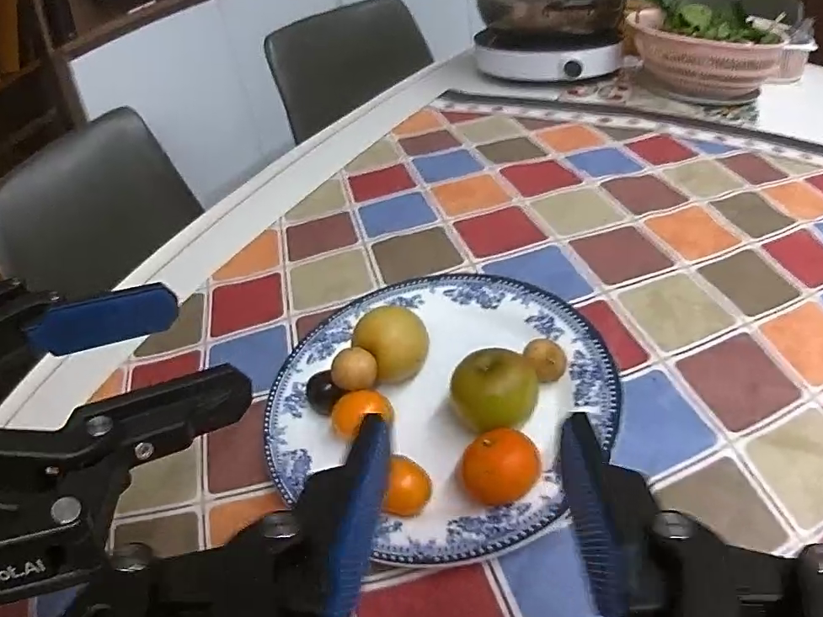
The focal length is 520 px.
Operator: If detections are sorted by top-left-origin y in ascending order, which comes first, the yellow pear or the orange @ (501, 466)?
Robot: the yellow pear
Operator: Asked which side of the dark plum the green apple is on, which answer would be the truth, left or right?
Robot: right
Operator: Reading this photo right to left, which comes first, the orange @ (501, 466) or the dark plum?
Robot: the orange
